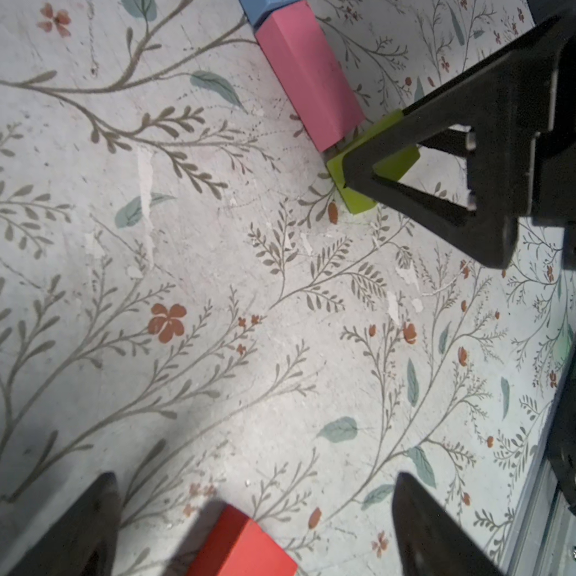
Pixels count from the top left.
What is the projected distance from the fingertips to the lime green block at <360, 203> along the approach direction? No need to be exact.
5in

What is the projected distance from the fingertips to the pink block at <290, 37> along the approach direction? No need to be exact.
5in

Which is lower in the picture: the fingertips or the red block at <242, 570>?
The red block at <242, 570>

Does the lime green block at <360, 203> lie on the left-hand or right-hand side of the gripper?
Right

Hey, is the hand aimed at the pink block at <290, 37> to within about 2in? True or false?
False

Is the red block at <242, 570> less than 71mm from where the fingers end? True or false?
True

